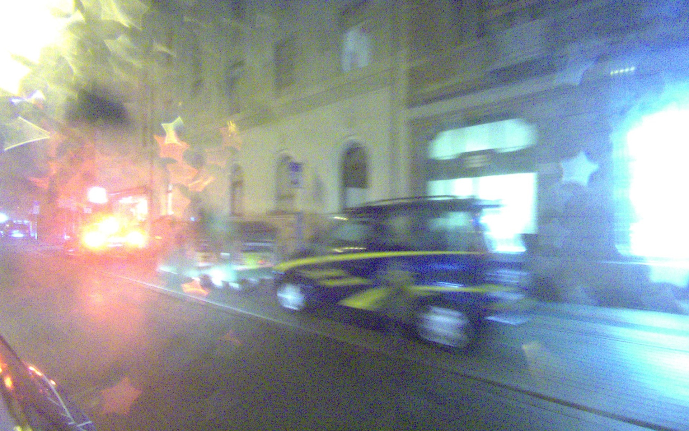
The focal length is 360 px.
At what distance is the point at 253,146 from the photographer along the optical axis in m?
12.9

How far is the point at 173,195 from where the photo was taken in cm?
1715

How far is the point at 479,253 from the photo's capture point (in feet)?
12.1

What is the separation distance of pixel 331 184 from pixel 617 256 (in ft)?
22.1

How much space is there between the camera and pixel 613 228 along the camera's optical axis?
5.87 meters

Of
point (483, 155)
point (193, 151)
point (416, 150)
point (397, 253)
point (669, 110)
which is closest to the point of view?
point (397, 253)

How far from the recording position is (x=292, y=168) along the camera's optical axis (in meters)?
10.4

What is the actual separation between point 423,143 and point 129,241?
11556 mm

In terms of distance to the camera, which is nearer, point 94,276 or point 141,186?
point 94,276

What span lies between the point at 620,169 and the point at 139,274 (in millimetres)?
11185

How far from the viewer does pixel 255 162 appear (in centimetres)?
1278

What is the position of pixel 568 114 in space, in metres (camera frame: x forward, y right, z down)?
(6.31, 4.05, -1.72)

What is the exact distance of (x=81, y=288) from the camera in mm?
8028

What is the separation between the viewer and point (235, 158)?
44.8 feet

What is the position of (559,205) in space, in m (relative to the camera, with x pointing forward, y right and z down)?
(6.39, 3.94, -0.15)

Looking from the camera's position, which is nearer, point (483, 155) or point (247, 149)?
point (483, 155)

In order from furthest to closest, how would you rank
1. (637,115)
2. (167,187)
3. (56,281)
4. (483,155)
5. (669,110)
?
(167,187)
(56,281)
(483,155)
(637,115)
(669,110)

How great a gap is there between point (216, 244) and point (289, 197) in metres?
4.99

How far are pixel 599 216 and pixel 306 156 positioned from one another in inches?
295

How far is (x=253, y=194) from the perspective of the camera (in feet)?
41.9

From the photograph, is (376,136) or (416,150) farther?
(376,136)

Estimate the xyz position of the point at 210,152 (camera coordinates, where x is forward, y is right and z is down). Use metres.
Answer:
(14.84, -5.32, -2.48)

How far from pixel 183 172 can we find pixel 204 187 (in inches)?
87.0
